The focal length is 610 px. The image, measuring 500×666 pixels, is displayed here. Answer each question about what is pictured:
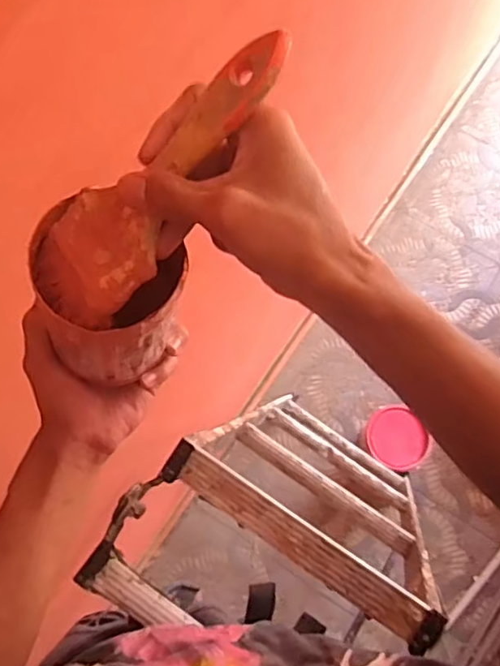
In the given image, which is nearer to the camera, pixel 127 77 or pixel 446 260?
pixel 127 77

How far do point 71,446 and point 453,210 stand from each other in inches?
73.92

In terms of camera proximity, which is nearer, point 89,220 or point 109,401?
point 89,220

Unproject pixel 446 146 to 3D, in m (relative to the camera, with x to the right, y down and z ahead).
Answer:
(0.700, -0.667, 2.145)

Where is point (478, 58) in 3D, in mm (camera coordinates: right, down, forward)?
(758, -911, 1982)

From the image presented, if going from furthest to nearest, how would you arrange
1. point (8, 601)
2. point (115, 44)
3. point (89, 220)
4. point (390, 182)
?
1. point (390, 182)
2. point (115, 44)
3. point (8, 601)
4. point (89, 220)

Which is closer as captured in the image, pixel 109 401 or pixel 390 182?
pixel 109 401

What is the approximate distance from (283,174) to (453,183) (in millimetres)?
1969

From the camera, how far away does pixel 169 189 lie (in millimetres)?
295

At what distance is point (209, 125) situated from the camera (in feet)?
0.981

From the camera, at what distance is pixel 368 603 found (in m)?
0.516

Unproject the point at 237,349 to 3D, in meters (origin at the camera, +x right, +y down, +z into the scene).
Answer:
(-0.037, 0.047, 1.803)

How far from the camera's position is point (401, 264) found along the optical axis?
1.999 metres

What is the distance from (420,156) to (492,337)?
691 mm

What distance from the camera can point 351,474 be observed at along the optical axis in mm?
1229

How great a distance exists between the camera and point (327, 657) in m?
0.397

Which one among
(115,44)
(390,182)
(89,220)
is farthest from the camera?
(390,182)

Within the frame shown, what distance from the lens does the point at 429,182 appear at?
208.3 centimetres

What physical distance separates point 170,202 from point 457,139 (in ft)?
6.848

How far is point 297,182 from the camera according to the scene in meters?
0.288

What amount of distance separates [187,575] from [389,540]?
1067mm

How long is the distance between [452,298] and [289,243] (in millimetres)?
1803

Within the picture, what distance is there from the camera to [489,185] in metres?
2.082
